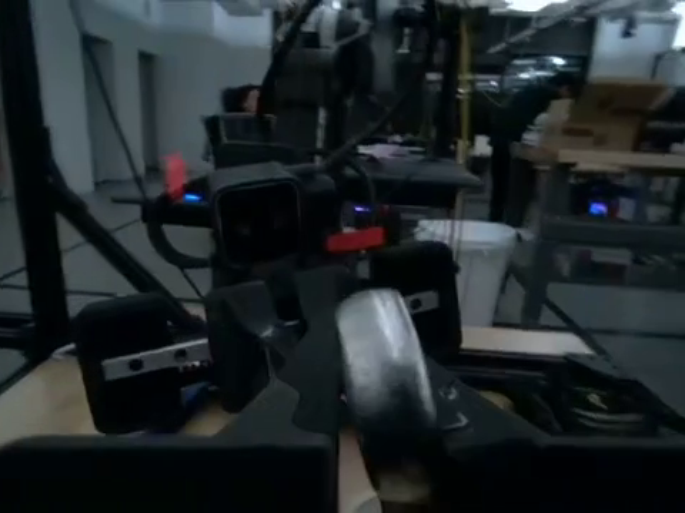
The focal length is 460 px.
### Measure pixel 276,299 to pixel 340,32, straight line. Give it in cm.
Approximately 31.4 centimetres.

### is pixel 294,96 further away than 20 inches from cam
no

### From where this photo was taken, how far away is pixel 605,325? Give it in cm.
The camera is 269.7 centimetres from pixel 605,325.

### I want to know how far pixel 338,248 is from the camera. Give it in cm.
I'd say 25.1 centimetres.

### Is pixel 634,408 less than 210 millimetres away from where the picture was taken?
no

